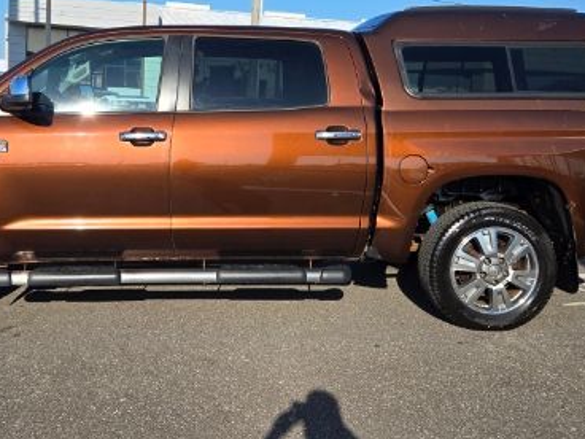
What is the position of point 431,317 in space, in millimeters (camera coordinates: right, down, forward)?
(963, 677, 4804)

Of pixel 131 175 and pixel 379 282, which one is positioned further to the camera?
pixel 379 282

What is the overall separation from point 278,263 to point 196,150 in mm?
972

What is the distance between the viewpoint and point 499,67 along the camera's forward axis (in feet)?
14.8

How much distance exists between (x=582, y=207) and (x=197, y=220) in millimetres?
2487

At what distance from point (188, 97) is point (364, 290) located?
2.22 m

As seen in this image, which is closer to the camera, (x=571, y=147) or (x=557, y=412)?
(x=557, y=412)

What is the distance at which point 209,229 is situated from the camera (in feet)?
13.4

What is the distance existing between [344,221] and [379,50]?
3.94 feet

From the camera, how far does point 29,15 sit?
34.3 m

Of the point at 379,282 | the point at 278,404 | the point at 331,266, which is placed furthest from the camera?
the point at 379,282

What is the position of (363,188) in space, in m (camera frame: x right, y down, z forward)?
(0.44, -0.20, 4.18)

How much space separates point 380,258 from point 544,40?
1849 millimetres

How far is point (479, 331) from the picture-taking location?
4.59 m

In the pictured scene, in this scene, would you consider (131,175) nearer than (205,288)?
Yes

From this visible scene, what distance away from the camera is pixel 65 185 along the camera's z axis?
3849 mm

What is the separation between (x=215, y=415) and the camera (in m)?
3.21

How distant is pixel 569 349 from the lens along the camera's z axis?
4386 mm

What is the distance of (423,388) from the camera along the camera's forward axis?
3.67 m

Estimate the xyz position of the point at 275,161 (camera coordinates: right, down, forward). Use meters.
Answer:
(-0.11, -0.36, 4.02)

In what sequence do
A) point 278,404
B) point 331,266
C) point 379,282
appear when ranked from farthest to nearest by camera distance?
1. point 379,282
2. point 331,266
3. point 278,404

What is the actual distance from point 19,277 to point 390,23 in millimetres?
2990

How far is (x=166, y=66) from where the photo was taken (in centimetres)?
406
